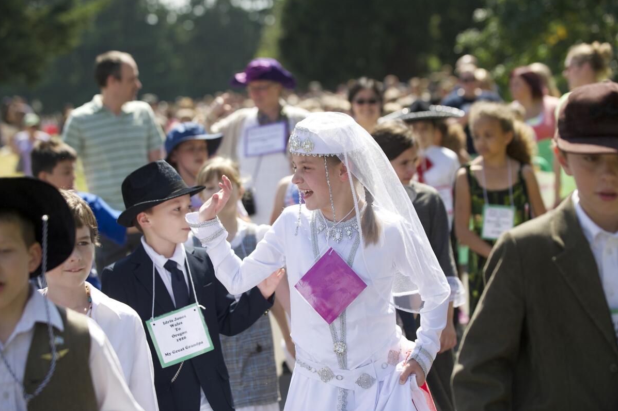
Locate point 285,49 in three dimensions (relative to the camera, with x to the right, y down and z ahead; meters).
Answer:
(-1.38, -9.11, 48.33)

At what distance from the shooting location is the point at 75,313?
8.66 ft

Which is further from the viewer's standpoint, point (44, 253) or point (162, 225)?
point (162, 225)

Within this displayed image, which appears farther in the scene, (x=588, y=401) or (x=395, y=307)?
(x=395, y=307)

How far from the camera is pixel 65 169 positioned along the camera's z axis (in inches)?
256

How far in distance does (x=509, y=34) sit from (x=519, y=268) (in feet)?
45.5

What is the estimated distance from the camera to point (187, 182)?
6.70 meters

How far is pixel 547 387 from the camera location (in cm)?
264

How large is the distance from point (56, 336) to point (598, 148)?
5.82 feet

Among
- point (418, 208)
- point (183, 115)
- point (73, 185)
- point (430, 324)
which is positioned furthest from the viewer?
point (183, 115)

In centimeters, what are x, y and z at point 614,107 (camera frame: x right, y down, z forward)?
(98, -31, 266)

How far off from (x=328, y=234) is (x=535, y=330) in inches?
51.7

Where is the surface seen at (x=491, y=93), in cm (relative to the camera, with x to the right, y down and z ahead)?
(243, -150, 1102)

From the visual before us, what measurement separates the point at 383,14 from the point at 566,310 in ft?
146

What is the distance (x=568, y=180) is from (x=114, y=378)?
6030 mm

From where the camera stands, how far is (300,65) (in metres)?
48.1

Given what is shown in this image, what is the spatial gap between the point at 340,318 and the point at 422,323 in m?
0.41

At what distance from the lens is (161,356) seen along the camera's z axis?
13.4 ft

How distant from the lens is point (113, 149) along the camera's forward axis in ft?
24.8

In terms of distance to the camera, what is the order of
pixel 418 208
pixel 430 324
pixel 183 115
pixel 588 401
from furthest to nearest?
1. pixel 183 115
2. pixel 418 208
3. pixel 430 324
4. pixel 588 401

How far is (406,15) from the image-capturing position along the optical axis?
45599 millimetres

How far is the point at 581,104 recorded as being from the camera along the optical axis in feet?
8.84
